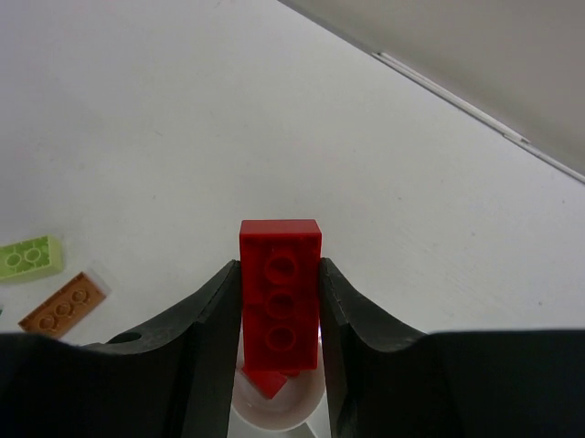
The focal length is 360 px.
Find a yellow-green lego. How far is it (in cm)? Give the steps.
Location: (33, 259)
Endpoints: (25, 241), (34, 279)
Span in pixels = √((34 - 25)² + (279 - 241)²) = 39 px
Real span ≈ 3.6 cm
Depth = focal length × real span / span in pixels = 360 × 3.6 / 39 = 33.2 cm
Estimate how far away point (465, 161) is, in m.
0.423
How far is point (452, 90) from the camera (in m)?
0.481
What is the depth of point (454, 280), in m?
0.361
